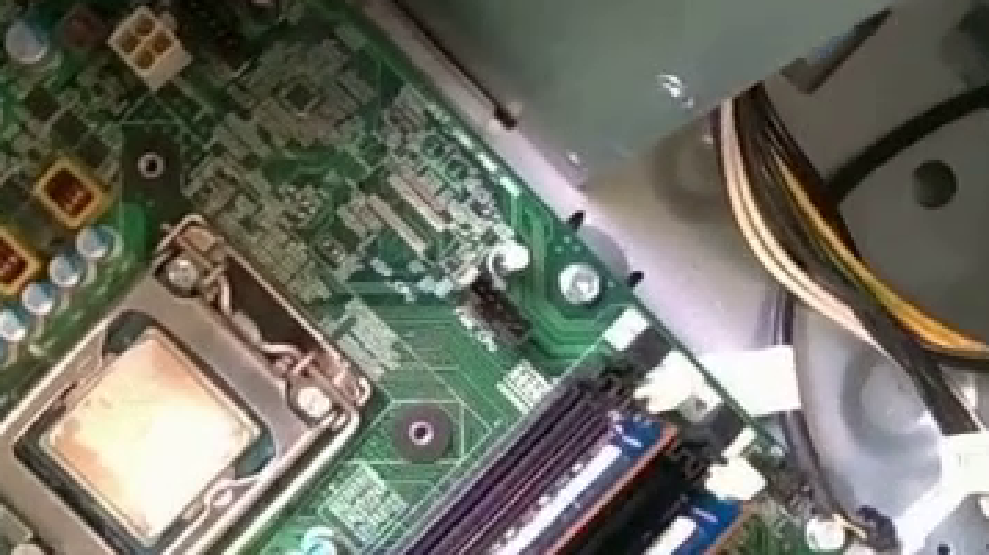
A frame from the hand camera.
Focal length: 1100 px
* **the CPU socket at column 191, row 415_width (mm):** 48
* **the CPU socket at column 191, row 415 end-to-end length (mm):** 68
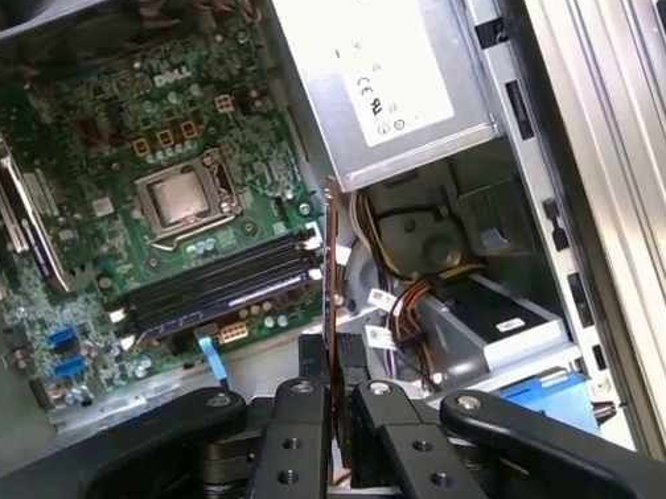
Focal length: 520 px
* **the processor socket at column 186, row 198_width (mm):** 66
